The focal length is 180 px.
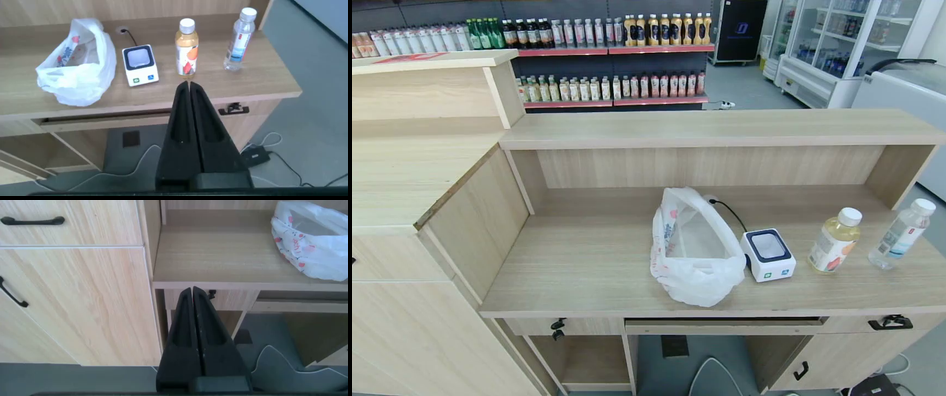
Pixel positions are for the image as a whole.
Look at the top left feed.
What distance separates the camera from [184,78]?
512 millimetres

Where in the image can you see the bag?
[76, 61]

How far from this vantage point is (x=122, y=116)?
532 mm

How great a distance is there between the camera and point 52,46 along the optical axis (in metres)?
0.585
